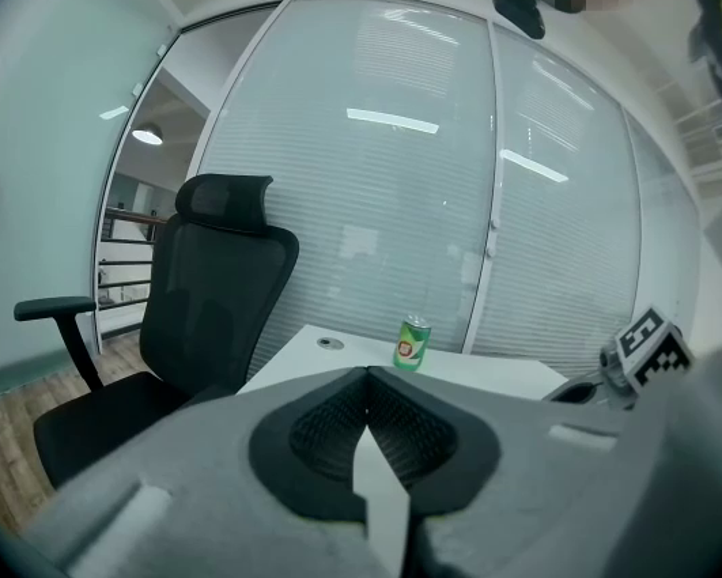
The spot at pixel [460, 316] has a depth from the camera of 24.8 in.
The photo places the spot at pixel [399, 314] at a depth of 25.2 in.
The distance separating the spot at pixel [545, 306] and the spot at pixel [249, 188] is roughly 41.6 in.
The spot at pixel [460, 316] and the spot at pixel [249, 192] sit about 28.7 in from each other.
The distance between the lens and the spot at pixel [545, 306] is 23.9 in.
